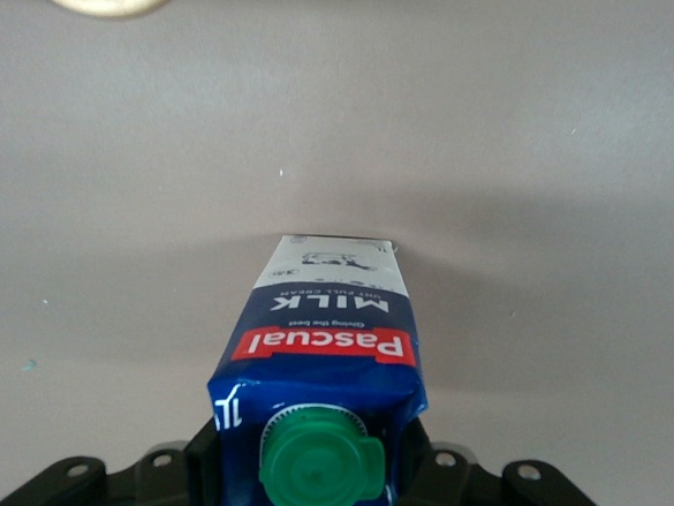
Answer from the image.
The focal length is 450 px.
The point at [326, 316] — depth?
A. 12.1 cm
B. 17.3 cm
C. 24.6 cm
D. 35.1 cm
B.
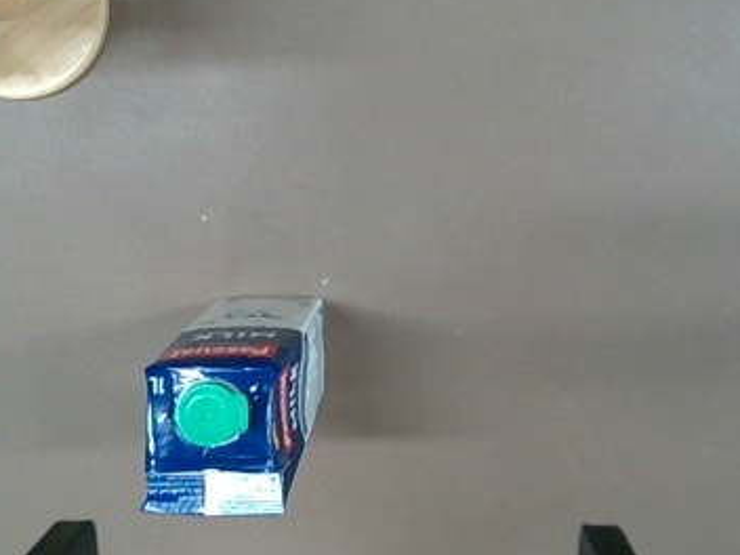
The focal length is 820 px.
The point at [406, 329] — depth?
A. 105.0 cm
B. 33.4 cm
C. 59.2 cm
C.
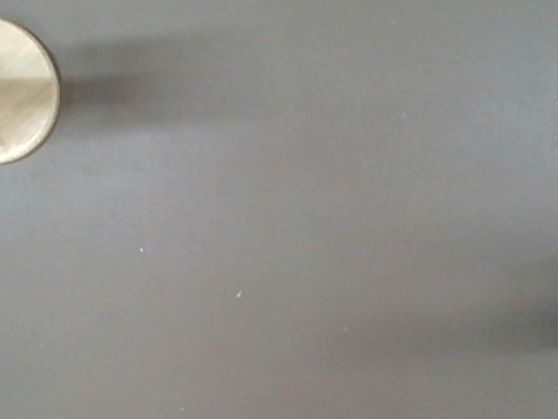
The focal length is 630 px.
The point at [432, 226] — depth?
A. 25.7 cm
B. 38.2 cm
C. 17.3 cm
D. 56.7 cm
D.
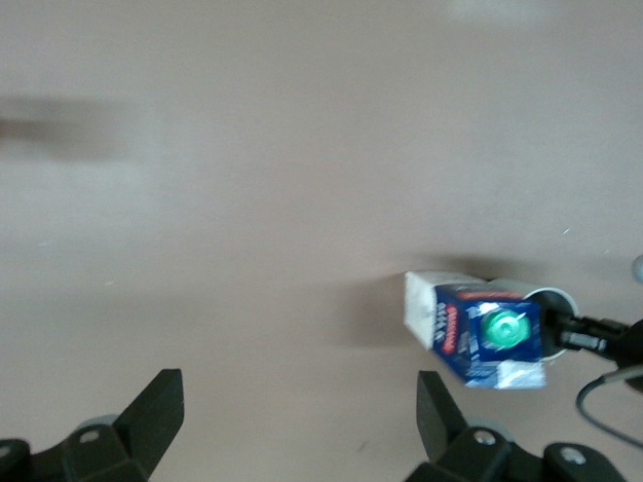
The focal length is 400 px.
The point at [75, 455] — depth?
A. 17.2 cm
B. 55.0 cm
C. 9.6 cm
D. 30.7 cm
C.
